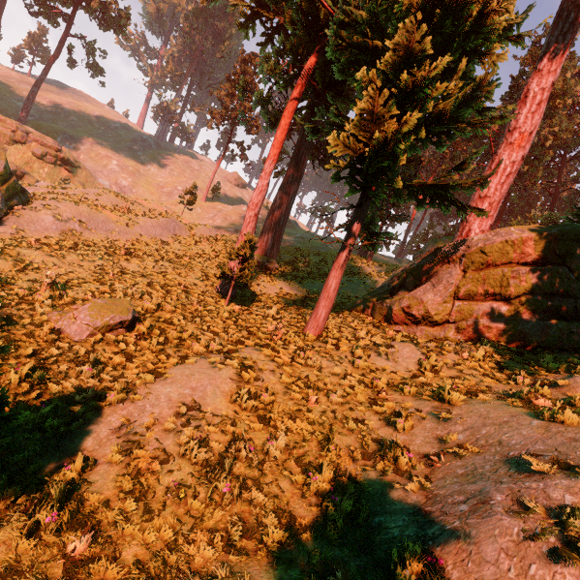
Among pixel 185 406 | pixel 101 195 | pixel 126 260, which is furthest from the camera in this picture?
pixel 101 195

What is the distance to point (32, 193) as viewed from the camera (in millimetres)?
21389

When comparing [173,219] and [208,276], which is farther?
[173,219]

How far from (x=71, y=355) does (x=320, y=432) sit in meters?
6.30

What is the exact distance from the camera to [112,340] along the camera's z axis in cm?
884

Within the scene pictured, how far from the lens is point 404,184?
40.0ft

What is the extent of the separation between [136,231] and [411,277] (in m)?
18.5

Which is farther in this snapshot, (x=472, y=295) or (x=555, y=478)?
(x=472, y=295)

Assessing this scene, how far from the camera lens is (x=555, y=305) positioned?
1243cm

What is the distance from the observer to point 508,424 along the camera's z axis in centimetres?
555

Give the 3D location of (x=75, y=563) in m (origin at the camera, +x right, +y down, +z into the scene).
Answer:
(-2.62, 3.33, 3.74)

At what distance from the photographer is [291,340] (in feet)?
36.0

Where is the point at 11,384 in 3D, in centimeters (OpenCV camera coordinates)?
(-561, 191, 624)

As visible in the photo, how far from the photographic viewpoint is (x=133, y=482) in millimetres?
5071

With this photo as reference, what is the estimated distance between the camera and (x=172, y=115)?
73273mm

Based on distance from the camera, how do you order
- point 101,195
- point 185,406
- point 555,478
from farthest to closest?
1. point 101,195
2. point 185,406
3. point 555,478

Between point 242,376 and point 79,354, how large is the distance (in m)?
4.16

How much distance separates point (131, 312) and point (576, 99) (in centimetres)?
6292

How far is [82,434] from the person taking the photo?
239 inches

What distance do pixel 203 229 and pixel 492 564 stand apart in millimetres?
29686

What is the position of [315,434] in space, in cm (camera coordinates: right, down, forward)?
(51, 294, 624)

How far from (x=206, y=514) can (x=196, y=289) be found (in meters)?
12.5

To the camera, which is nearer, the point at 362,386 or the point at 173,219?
the point at 362,386
